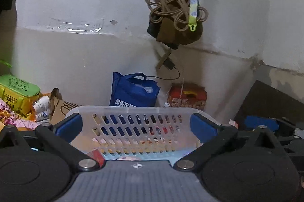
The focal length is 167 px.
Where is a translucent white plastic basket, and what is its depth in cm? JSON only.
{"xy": [136, 112], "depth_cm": 31.8}
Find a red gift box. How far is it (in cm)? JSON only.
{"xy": [187, 97], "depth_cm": 103.3}
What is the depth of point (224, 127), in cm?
9.3
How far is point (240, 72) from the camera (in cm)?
109.9
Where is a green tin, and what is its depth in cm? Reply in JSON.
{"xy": [18, 90], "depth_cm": 76.9}
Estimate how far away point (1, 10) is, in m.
0.69
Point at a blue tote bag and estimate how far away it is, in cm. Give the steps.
Position in the image: (133, 90)
Endpoints: (111, 89), (159, 90)
Size in pixels = sqrt((159 - 111)^2 + (90 - 89)^2) = 48 px
Physical size ≈ 26.7 cm
Distance = focal length * physical size / size in pixels = 167 * 26.7 / 48 = 92.9 cm
